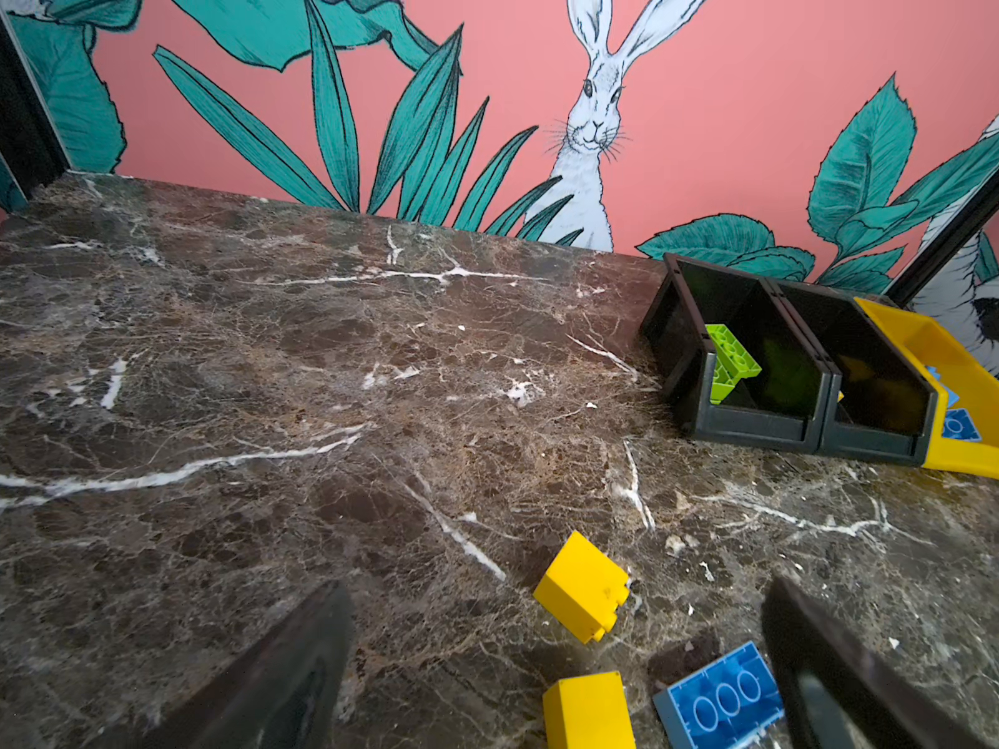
If this image loads line by line from the top down, which of the yellow studded plastic brick at x=583, y=591 or the blue brick at x=720, y=708 appears on screen first? the yellow studded plastic brick
If this photo were cropped to just its right half, would most of the black bin at x=733, y=300 survive the crop? yes
Which edge of the blue brick at x=720, y=708, left or right as the camera sees it, should a person grab to hold it at the end nearest the gripper? left
